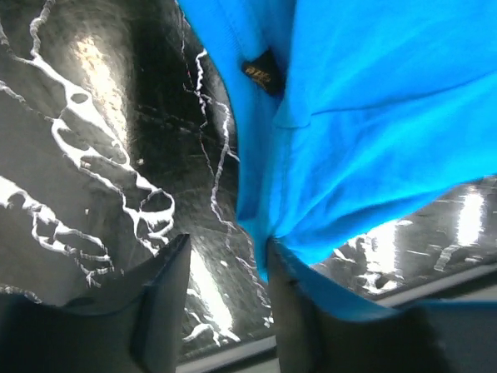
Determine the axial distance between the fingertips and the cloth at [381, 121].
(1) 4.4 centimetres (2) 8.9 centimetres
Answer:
(1)
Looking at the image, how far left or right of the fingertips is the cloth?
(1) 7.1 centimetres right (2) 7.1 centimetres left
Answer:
(1)
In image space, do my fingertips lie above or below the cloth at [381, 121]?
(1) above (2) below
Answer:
(2)
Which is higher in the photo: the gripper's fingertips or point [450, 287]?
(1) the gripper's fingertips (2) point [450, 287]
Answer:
(1)
